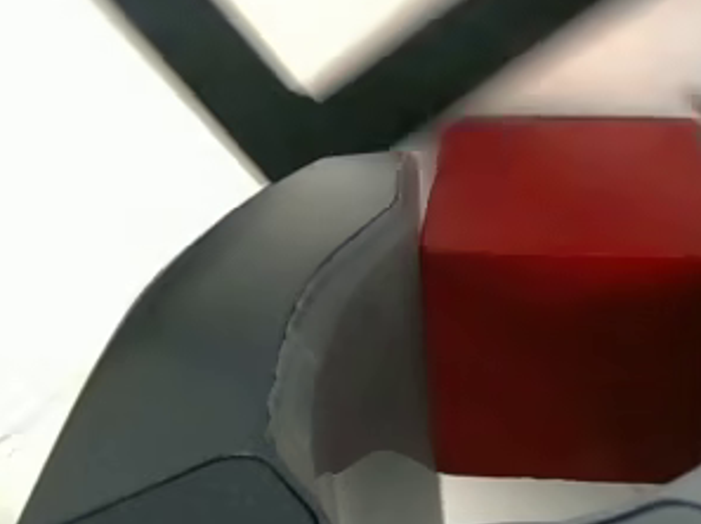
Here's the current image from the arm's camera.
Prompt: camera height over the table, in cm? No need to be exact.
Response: 14 centimeters.

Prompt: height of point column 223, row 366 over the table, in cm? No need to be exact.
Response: 8 centimeters.

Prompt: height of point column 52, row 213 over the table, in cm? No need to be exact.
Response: 0 centimeters.

